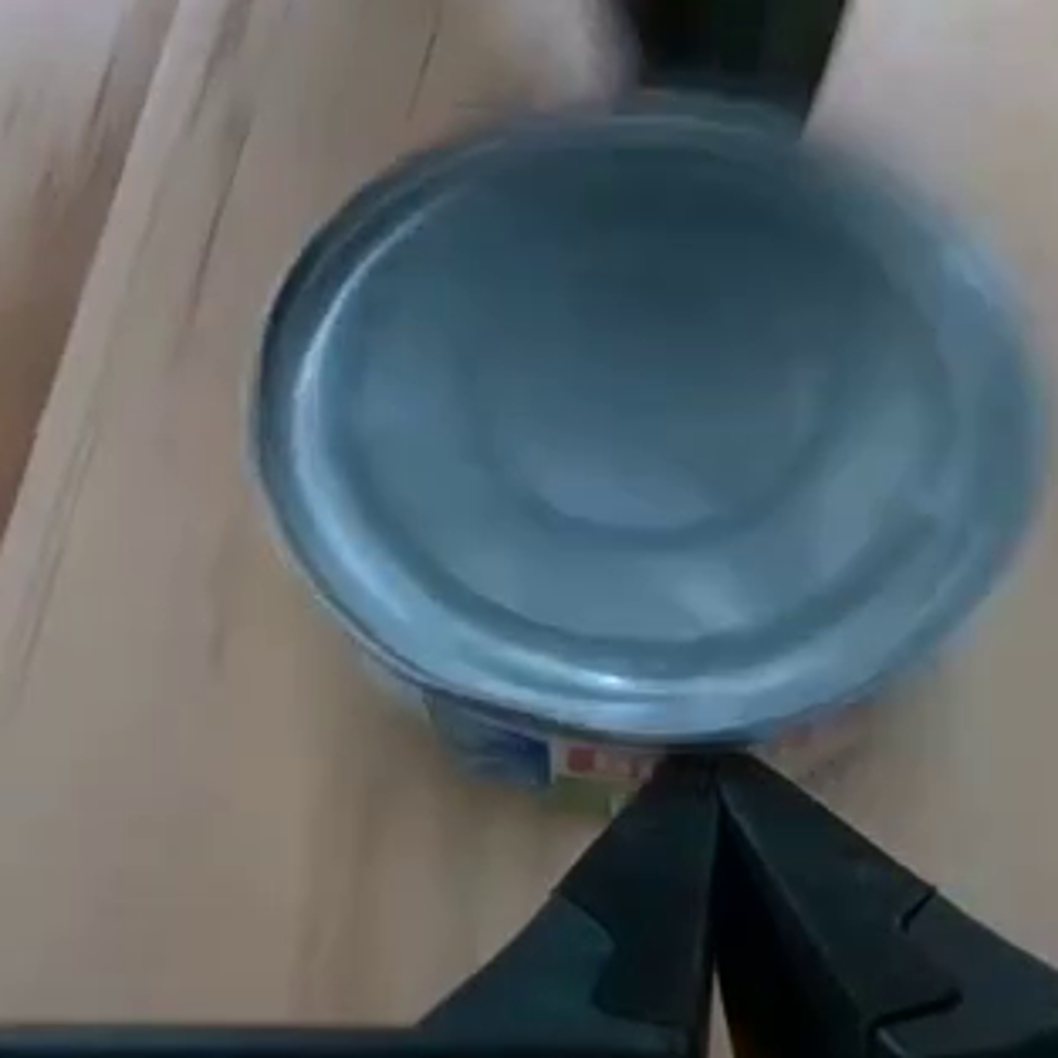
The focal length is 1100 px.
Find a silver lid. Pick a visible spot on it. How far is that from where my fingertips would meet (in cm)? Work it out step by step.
Where the fingertips would meet: at (721, 809), depth ≈ 11.0 cm
Silver lid: at (647, 420), depth ≈ 13.2 cm
Forward = object depth − fingertip depth = 13.2 − 11.0 = 2.2 cm
Right of the fingertips ≈ -0.7 cm
Down from the fingertips ≈ -4.3 cm
Distance = √(forward² + right² + down²) = √(2.2² + (-0.7)² + (-4.3)²) = 4.9 cm
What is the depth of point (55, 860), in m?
0.129
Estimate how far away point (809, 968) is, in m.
0.069
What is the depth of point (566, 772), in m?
0.126
